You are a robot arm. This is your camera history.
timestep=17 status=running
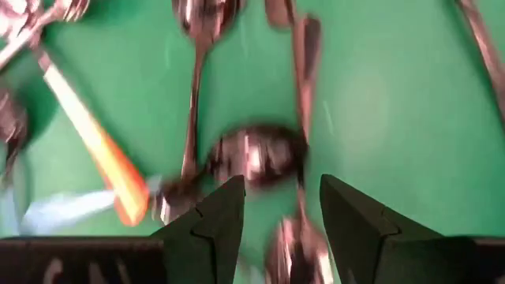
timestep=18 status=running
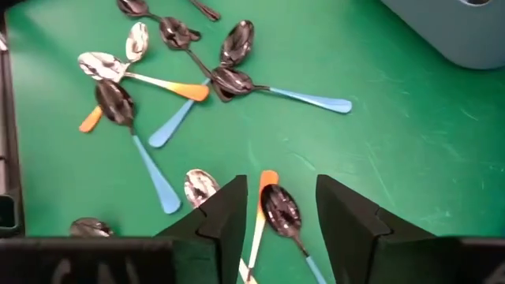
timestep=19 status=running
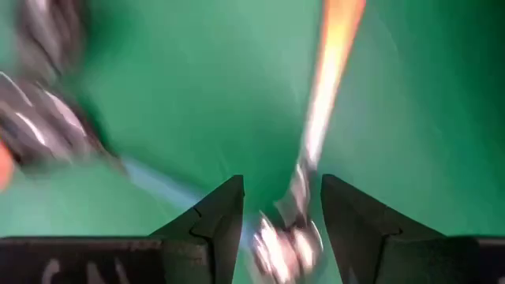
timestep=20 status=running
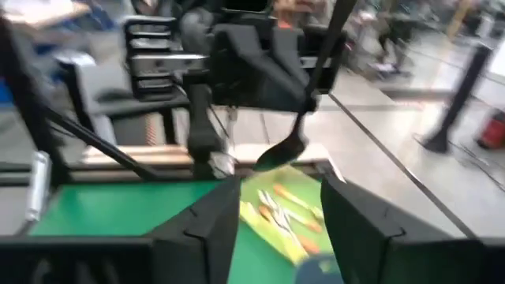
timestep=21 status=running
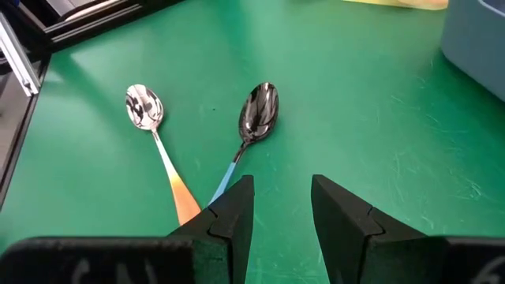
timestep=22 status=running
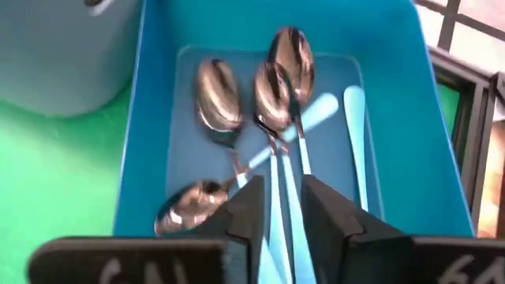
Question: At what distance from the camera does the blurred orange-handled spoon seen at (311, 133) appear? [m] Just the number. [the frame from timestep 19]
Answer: 0.128

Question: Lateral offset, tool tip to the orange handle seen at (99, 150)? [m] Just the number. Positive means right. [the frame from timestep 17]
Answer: -0.111

